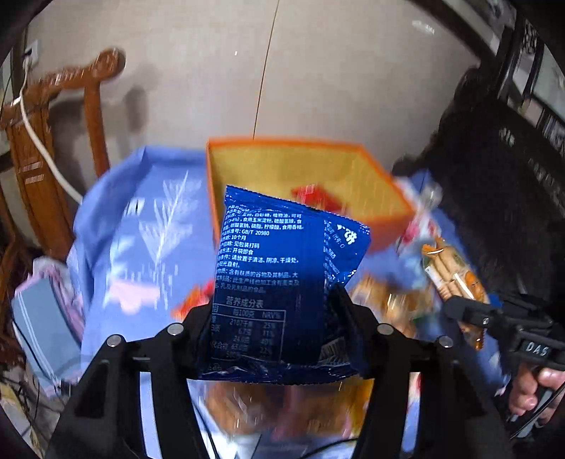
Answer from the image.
- spatial distance the point at (113, 246) to the blue packet at (283, 283) (centimeters): 39
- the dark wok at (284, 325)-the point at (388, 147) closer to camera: not visible
- estimated depth of the point at (432, 220) (centimeters): 39
- estimated depth of the cloth at (141, 219) (centimeters): 36
